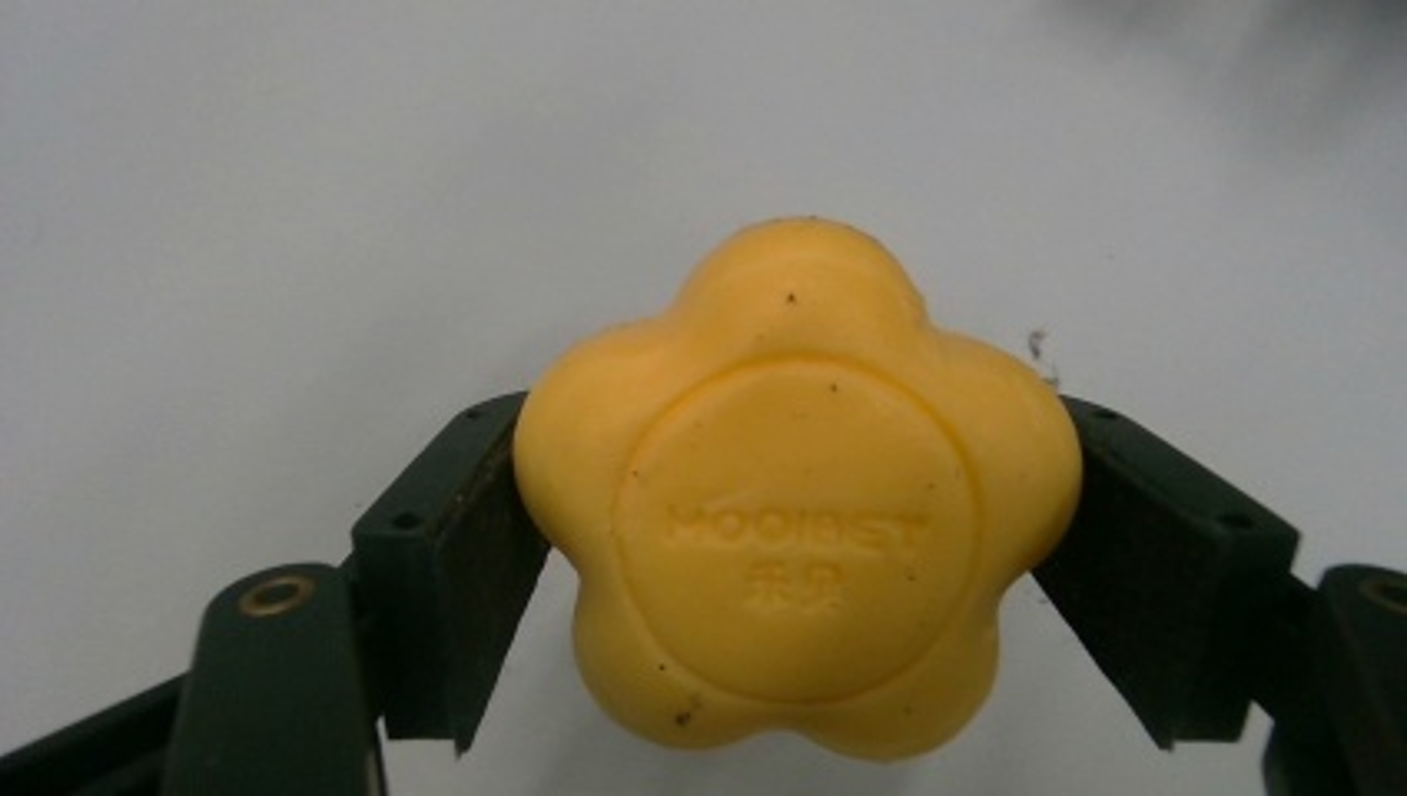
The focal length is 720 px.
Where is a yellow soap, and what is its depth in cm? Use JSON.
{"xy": [798, 459], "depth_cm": 6.8}
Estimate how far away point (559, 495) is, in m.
0.074
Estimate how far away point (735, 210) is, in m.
0.174
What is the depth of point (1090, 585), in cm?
8.2
